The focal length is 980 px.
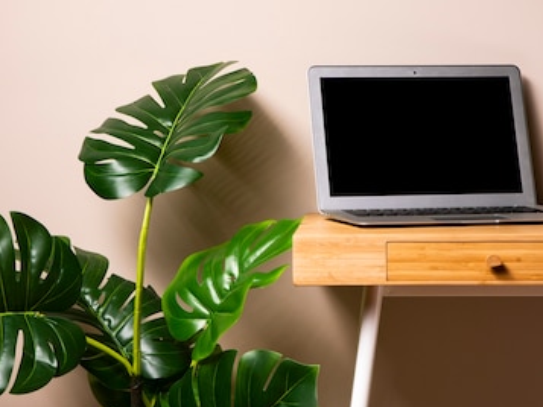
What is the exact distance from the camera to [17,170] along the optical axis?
205 cm

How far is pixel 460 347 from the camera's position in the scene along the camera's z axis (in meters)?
1.99

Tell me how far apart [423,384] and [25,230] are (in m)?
0.87

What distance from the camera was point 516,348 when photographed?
6.48 feet

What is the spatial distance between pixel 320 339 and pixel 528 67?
2.28 feet

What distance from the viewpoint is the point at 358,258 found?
1538mm

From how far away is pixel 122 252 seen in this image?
6.76 ft

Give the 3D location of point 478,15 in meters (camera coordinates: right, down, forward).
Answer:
(0.41, -0.38, 1.95)

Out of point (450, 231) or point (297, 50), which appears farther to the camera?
point (297, 50)

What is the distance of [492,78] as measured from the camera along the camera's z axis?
6.25 feet

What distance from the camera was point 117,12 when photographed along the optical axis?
2.01 m

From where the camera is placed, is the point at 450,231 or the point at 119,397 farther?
the point at 119,397

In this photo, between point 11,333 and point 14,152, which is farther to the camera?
point 14,152

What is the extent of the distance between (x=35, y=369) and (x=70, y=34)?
78 cm

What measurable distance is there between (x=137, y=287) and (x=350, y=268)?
0.44 meters

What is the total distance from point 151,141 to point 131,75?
304mm

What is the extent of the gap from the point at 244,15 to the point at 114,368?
74 cm

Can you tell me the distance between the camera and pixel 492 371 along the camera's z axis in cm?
198

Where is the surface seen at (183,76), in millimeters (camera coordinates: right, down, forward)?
(-169, -243, 1879)

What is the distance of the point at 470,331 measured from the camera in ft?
6.51

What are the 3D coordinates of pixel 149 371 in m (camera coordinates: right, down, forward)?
(-0.22, 0.30, 1.75)
